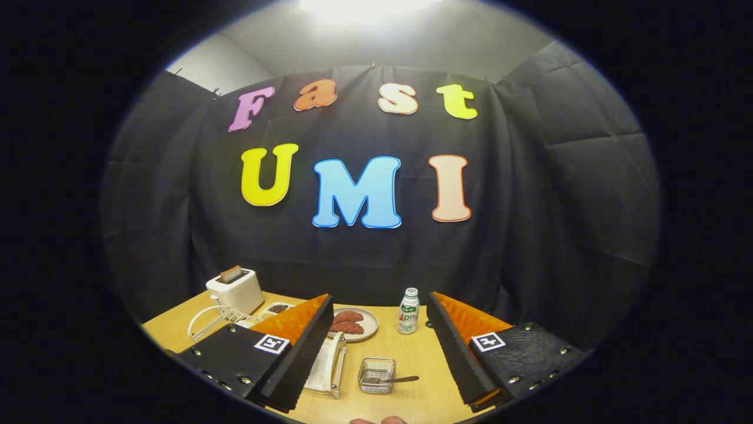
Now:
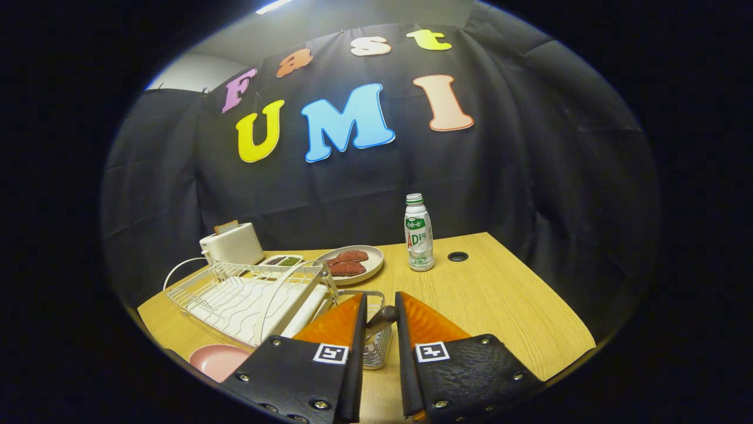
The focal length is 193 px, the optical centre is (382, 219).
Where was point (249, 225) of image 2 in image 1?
[253, 273]
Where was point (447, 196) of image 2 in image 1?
[431, 274]
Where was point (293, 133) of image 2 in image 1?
[303, 189]
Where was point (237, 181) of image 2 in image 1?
[237, 219]
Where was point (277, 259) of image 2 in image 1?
[278, 308]
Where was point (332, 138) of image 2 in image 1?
[341, 209]
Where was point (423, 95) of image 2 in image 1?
[434, 179]
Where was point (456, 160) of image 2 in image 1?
[446, 246]
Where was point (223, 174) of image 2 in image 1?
[221, 205]
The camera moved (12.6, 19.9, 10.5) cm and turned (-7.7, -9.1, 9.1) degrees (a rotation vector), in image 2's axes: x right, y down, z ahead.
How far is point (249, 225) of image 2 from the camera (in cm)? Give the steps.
Match in image 1: (253, 273)
Lens distortion: too large to triangulate
Depth by eye ≈ 58.0 cm
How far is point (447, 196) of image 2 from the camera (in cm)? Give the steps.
Match in image 1: (431, 274)
Lens distortion: too large to triangulate
Depth by eye ≈ 60.8 cm
